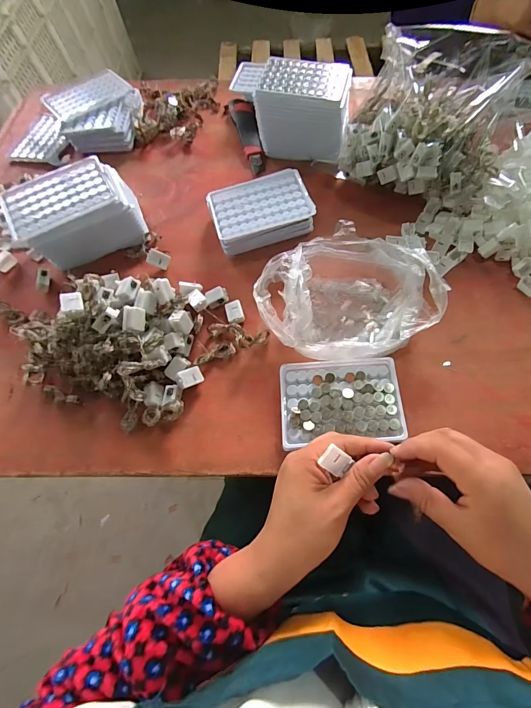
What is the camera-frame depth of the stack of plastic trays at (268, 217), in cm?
49.6
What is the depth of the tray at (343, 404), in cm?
39.1
